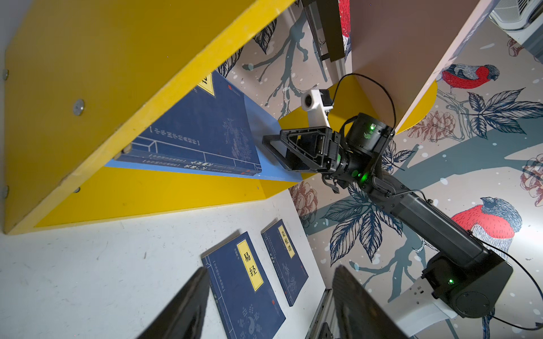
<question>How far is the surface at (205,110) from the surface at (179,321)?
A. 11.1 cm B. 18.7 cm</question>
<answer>B.</answer>
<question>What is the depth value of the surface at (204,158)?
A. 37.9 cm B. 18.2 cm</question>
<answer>B.</answer>
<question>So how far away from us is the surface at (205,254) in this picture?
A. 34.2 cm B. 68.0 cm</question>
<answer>A.</answer>
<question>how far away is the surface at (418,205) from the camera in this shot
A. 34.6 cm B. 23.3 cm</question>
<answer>A.</answer>
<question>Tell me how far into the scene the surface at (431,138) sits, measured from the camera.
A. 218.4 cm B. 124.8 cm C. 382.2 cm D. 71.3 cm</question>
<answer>D.</answer>
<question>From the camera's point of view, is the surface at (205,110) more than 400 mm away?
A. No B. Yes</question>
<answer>A.</answer>
